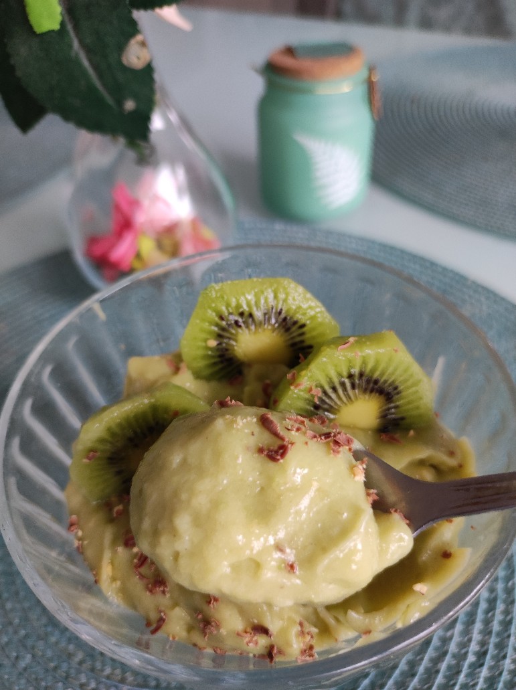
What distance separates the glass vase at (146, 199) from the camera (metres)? About 0.426 metres
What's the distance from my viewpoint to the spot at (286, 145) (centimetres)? About 43.8 centimetres
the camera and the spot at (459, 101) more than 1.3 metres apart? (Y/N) N
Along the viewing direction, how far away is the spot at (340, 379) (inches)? About 12.5 inches
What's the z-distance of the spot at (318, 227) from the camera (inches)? About 18.0 inches
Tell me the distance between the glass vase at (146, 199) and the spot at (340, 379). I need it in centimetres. About 15.2 centimetres
